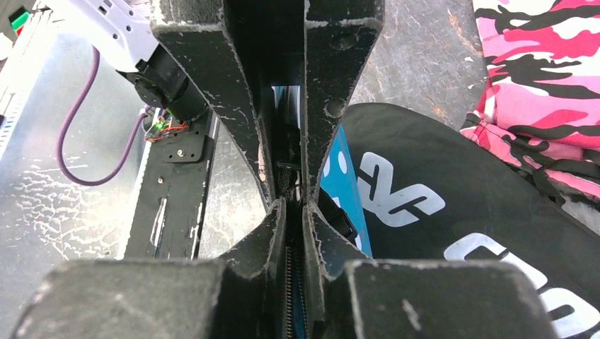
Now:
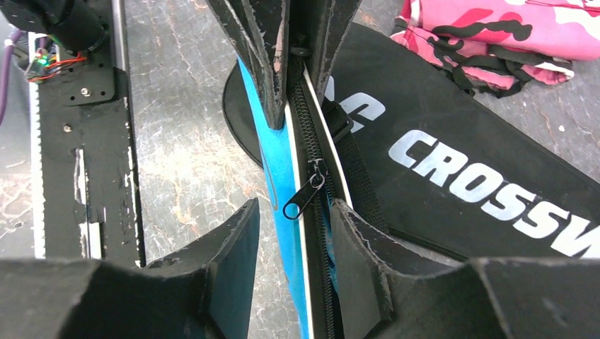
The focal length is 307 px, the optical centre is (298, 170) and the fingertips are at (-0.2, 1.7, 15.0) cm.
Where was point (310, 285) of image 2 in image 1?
out of view
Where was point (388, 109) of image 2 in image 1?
[449, 206]
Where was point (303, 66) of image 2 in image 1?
[295, 176]
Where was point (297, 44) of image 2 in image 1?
[286, 160]
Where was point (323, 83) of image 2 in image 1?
[313, 195]
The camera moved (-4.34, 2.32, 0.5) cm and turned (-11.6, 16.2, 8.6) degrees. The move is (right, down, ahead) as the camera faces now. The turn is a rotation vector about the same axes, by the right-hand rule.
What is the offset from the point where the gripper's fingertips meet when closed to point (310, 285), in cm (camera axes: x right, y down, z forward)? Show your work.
In image 1: out of view, so can't triangulate
Depth ≈ 14.0 cm
Right of the camera = (x - centre x) × depth / focal length = (310 - 298) × 14.0 / 307 = 0.5 cm
Down from the camera = (y - centre y) × depth / focal length = (285 - 170) × 14.0 / 307 = 5.2 cm
Offset = (right, down, depth) - fingertips = (0.5, 5.2, 14.0) - (-0.2, 1.7, 15.0) = (0.7, 3.5, -1.0) cm
Is that point where the fingertips would close? maybe
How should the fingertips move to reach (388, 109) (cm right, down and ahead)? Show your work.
In image 1: (449, 206)
Lens distortion: small
Without the rotation = (449, 206) rotated by (11.6, -16.2, -8.6) degrees = (351, 128)
Parallax in x = 351 - 388 = -37 px
Pixels from centre = 351 - 298 = 53 px
Depth = (focal length × move right - pixels from centre × move ahead) / parallax = (307 × (-4.34) - 53 × 0.5) / (-37) = (-1332.38 - 26.5) / (-37) = -1358.88 / (-37) = 36.7 cm
Right of the camera = (x - centre x) × depth / focal length = (388 - 298) × 36.7 / 307 = 10.8 cm
Down from the camera = (y - centre y) × depth / focal length = (109 - 170) × 36.7 / 307 = -7.3 cm
Offset = (right, down, depth) - fingertips = (10.8, -7.3, 36.7) - (-0.2, 1.7, 15.0) = (11.0, -9.0, 21.7) cm
Is that point where the fingertips would close? no
